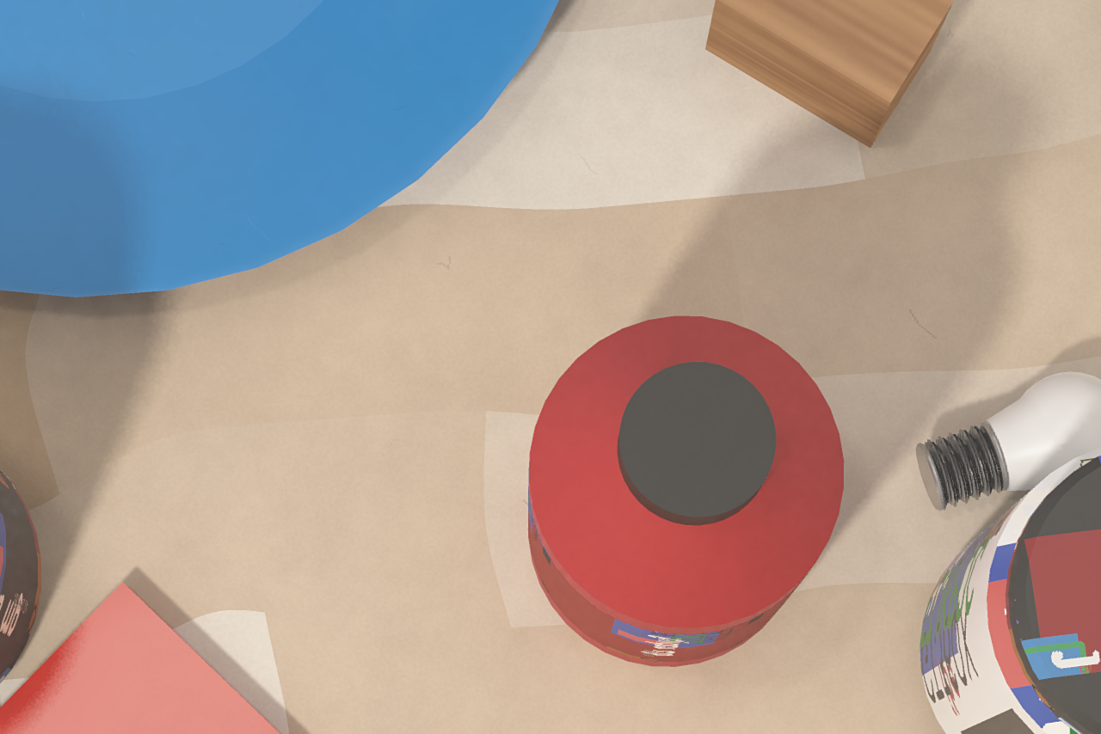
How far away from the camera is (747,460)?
612mm

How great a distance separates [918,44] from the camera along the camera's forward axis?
2.386 feet

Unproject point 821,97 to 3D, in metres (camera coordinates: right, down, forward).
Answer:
(0.063, -0.063, 0.752)

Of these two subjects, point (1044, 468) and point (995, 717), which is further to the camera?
point (1044, 468)

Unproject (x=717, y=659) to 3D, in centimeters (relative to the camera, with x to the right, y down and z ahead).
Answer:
(3.9, 6.8, 74.6)

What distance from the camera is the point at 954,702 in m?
0.70

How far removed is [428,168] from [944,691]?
167 mm

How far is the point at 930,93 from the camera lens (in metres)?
0.77

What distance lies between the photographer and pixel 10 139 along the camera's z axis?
0.76 m

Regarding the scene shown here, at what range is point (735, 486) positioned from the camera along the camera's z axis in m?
0.61

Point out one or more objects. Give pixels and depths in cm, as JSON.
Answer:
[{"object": "bulb", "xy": [1016, 442], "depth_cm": 73.1}]

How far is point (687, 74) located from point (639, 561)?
172 millimetres

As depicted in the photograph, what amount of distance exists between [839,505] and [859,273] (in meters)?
0.12

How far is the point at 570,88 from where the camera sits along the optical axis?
76.9 cm

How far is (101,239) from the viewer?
2.436 ft

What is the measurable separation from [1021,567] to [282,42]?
244mm

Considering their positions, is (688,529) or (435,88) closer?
(688,529)

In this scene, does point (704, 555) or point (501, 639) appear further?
point (501, 639)
